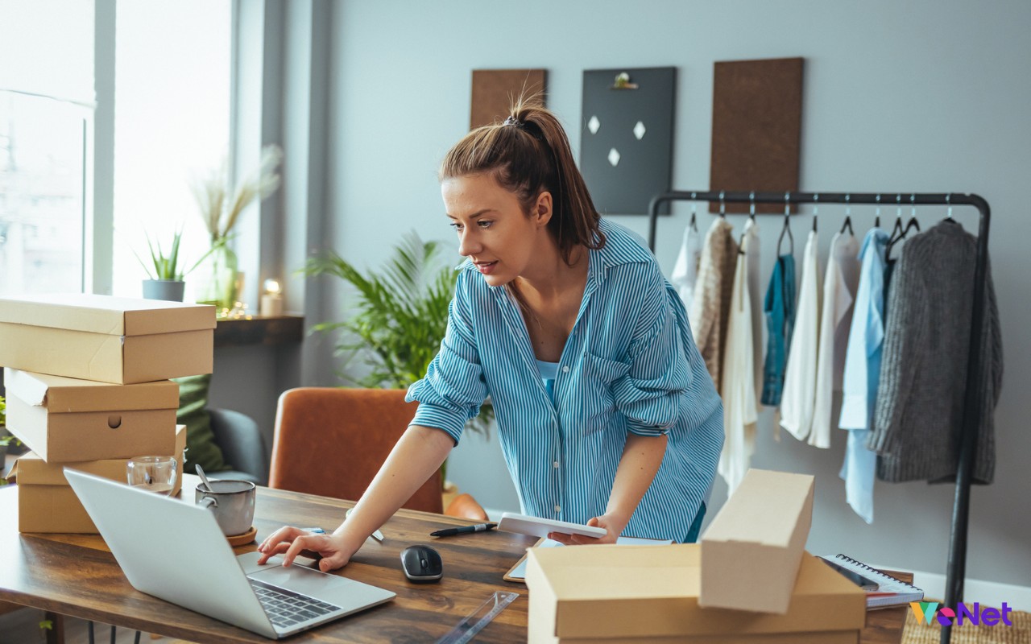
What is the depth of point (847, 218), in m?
3.345
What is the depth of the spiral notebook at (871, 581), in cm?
126.3
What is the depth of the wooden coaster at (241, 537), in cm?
142.8
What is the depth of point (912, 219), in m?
3.129
